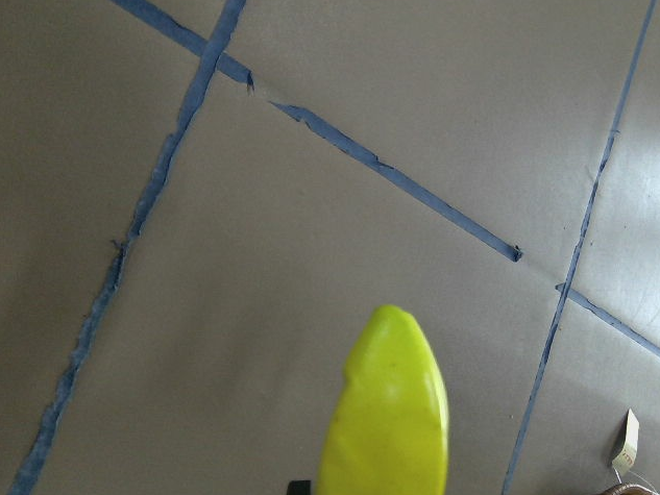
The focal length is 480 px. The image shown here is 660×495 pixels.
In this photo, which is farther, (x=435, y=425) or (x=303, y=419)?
(x=303, y=419)

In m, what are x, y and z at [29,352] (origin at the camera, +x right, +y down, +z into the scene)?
(-0.137, 0.048, 0.220)

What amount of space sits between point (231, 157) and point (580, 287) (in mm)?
390

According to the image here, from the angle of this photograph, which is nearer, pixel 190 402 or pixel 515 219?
pixel 190 402

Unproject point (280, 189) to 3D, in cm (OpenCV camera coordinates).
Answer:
(-2.9, -3.4, 28.6)

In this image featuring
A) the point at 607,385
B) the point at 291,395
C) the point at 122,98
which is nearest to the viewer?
the point at 122,98

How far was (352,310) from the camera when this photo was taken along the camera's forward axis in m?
0.326

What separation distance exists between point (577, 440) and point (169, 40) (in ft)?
1.767

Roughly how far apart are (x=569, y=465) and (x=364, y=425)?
48.1 centimetres

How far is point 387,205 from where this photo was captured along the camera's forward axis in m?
0.334

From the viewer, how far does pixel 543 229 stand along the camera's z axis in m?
0.443

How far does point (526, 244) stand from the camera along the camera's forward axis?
430mm

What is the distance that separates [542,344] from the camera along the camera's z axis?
46.0 centimetres

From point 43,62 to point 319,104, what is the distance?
0.146 meters

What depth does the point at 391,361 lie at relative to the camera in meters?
0.147

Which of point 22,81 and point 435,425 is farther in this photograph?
point 22,81

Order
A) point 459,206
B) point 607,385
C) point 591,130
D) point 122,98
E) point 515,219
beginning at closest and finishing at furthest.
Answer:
1. point 122,98
2. point 459,206
3. point 515,219
4. point 591,130
5. point 607,385

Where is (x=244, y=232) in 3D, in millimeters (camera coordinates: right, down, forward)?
(-49, -8, 275)

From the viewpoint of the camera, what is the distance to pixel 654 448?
25.24 inches

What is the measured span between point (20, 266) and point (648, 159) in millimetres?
610

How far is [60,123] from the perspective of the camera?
0.719 ft

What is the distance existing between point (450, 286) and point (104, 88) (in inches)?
10.72

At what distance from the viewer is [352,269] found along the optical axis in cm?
32.2
